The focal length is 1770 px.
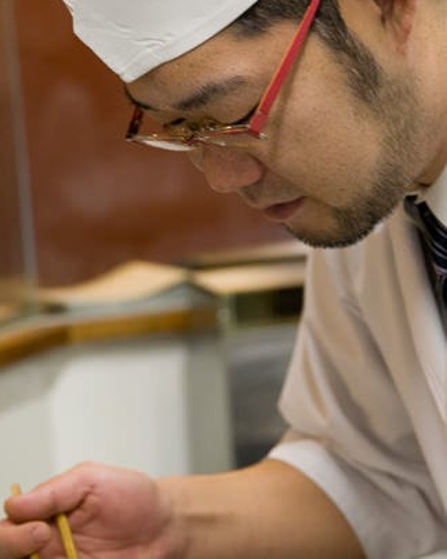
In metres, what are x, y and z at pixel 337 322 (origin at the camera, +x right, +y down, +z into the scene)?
(0.12, 0.04, 1.85)

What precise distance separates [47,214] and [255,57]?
144 centimetres

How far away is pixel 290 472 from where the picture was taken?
6.07 ft

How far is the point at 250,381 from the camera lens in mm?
2661

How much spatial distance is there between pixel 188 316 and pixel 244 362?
0.18m

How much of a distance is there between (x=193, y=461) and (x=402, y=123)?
1402mm

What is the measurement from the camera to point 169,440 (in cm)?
280

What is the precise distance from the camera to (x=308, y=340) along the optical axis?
1893mm

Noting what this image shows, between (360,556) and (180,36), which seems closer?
(180,36)

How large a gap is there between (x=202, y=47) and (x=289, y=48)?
0.23ft

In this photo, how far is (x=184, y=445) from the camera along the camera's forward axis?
9.23 feet

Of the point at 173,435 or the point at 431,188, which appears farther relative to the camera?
the point at 173,435

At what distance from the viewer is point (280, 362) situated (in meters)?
2.65

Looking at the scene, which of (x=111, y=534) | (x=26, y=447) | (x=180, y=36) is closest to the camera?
(x=180, y=36)

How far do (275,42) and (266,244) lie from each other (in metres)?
1.42

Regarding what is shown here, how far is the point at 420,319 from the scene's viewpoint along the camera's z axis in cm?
168

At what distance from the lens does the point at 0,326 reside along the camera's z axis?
104 inches

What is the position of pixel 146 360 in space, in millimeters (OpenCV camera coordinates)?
(-121, 129, 2796)

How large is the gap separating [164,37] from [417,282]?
41cm

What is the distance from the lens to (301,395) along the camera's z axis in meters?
1.90

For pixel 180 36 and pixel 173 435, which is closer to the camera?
pixel 180 36

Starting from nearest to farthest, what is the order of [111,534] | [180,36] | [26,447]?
[180,36]
[111,534]
[26,447]

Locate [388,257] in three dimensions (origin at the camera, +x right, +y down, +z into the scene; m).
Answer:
(0.16, -0.02, 1.75)
